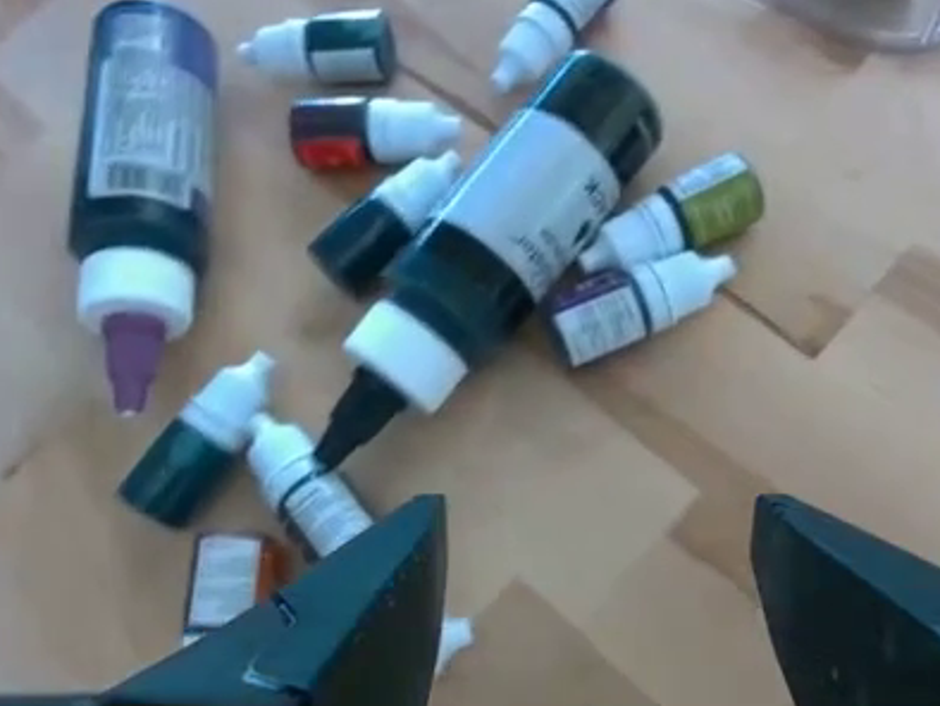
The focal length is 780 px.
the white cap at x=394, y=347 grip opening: 1.5 cm
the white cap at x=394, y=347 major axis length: 2.6 cm
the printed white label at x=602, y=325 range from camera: 18.5 cm
